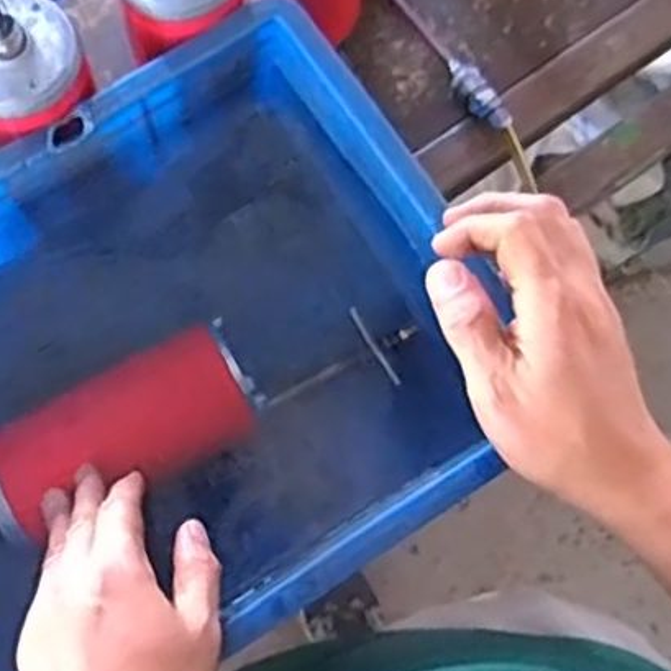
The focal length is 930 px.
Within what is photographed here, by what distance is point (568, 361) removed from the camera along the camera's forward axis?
43.3cm

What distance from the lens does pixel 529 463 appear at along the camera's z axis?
445mm

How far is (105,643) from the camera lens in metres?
0.417

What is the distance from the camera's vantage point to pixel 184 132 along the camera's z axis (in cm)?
58.3

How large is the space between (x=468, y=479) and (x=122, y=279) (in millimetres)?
243

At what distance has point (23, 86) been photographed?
19.17 inches

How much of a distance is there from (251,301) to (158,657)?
23.9cm

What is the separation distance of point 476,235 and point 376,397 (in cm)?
15.5

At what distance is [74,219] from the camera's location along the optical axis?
56.2 centimetres

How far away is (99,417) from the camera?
1.837 ft

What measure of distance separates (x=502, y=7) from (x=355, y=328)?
0.948 feet

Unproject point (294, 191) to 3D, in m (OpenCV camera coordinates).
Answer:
(-0.028, -0.095, 0.602)

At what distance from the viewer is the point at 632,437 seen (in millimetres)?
443

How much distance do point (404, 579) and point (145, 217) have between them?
3.032 feet

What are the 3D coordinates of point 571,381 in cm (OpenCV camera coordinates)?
(10.3, 1.9, 43.3)

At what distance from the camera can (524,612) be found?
0.627 m

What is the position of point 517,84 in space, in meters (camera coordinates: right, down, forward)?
(0.132, -0.187, 0.698)
